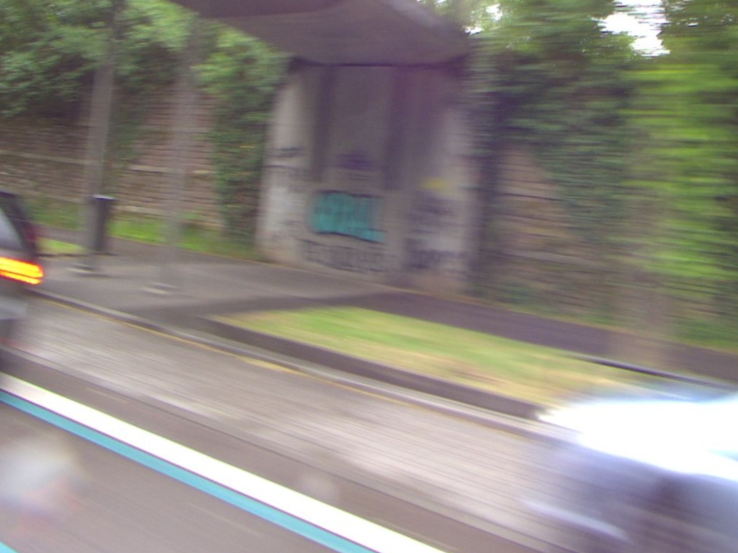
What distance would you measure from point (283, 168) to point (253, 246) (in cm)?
200

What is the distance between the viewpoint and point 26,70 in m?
22.0

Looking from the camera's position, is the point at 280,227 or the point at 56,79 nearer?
the point at 280,227

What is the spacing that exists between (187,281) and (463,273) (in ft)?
16.2

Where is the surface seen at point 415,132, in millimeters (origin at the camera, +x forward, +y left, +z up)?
(14591, -939, 2735)

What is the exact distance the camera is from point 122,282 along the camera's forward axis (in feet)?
40.4

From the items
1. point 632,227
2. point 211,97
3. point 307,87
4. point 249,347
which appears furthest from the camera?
point 211,97

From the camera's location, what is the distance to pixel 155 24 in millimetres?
19459

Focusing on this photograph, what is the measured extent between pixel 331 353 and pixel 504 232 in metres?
6.45

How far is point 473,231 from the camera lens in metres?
14.0

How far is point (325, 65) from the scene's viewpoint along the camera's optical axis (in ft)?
52.8

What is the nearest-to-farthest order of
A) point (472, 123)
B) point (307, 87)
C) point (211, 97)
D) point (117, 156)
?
1. point (472, 123)
2. point (307, 87)
3. point (211, 97)
4. point (117, 156)

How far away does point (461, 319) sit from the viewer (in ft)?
38.5

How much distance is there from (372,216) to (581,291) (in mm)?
4575

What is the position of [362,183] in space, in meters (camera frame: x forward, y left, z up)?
(15.32, 0.10, 1.84)

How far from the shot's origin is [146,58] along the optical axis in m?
23.0

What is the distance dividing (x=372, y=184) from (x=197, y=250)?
5268mm

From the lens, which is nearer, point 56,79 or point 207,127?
point 207,127

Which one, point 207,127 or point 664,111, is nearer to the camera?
point 664,111

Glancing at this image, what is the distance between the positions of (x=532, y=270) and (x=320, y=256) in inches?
188

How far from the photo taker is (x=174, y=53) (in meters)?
17.9

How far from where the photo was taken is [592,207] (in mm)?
12792

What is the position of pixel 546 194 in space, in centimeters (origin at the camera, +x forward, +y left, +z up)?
(1348, -330, 145)
